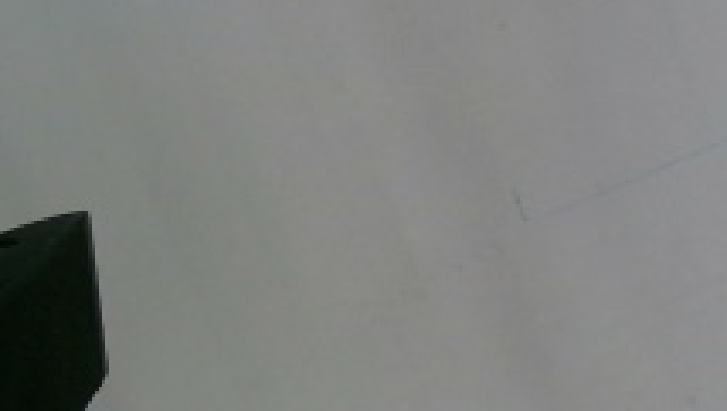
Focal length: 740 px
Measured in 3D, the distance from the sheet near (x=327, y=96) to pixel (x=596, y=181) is 13.4 cm.
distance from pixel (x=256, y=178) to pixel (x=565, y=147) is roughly 14.7 cm
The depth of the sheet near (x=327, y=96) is 34.4 cm.
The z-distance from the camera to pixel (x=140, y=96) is 34.2 cm.
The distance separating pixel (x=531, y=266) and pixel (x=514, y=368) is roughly 5.1 cm.
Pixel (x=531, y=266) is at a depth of 35.5 cm.
